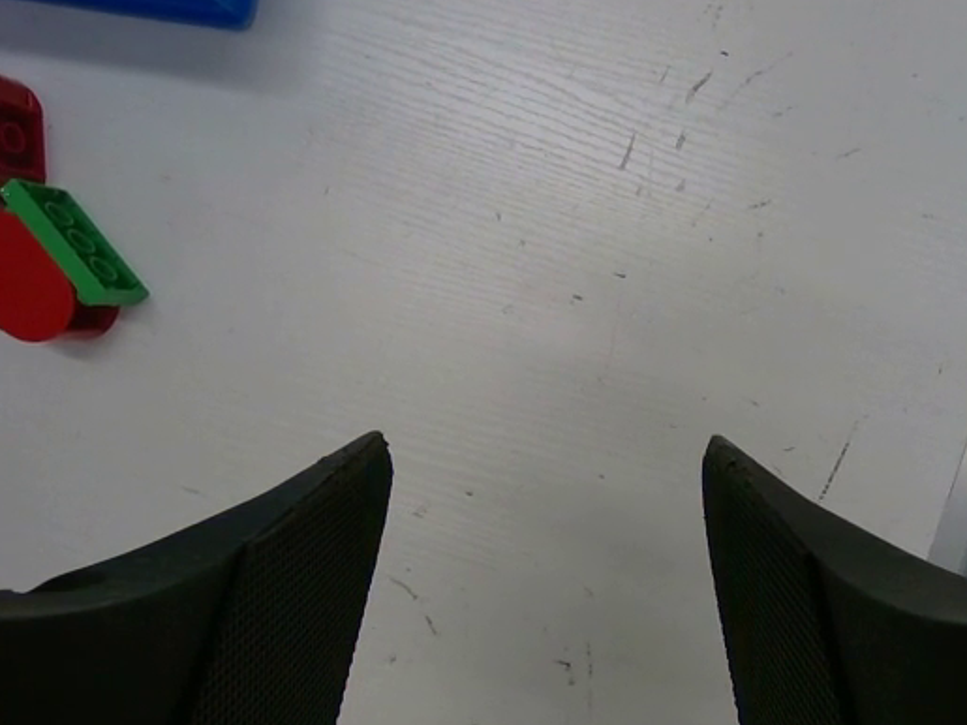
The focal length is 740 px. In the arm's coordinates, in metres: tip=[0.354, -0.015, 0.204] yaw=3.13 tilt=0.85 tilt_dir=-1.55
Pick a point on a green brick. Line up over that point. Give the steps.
Green brick: pixel (106, 282)
Where the gripper would land: (580, 389)
Gap right in the picture ≈ -0.211 m
Gap up in the picture ≈ 0.048 m
Picture right, in the arm's axes = (cos(yaw), sin(yaw)) = (cos(3.13), sin(3.13)) = (-1.000, 0.012)
Picture up, in the arm's axes = (-sin(yaw), cos(yaw)) = (-0.012, -1.000)
Move = gap right * picture right + gap up * picture up = -0.211 * (-1.000, 0.012) + 0.048 * (-0.012, -1.000) = (0.210, -0.051) m
New position = tip + move = (0.354, -0.015) + (0.210, -0.051) = (0.564, -0.066) m
Length of the move = sqrt(0.210^2 + (-0.051)^2) = 0.216 m
Lined up before the move (within 0.02 m)? 0.216 >= 0.02, so no
